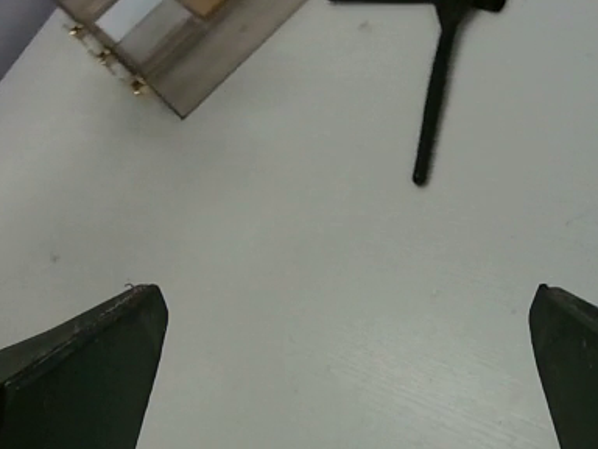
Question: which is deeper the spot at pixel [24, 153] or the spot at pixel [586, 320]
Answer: spot at pixel [24, 153]

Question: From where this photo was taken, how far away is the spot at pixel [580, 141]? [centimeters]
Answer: 41

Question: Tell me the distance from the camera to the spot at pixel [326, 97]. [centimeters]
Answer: 53

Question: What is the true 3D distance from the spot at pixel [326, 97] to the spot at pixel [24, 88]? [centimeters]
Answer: 43

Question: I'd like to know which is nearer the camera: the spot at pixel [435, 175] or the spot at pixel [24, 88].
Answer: spot at pixel [435, 175]

